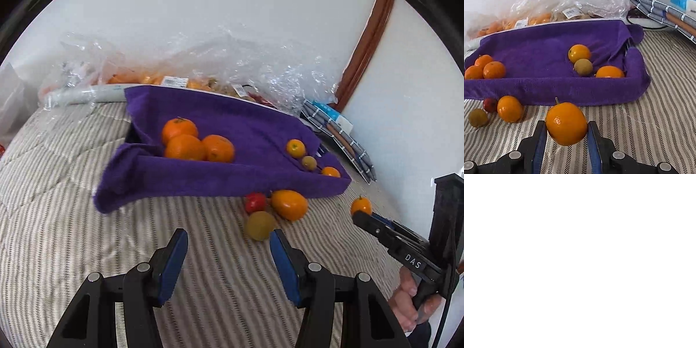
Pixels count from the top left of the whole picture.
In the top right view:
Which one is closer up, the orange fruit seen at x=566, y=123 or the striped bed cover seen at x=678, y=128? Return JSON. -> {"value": "orange fruit"}
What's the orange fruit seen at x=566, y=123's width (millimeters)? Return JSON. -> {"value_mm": 28}
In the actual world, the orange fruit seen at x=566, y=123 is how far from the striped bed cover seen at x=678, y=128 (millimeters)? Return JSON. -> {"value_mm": 129}
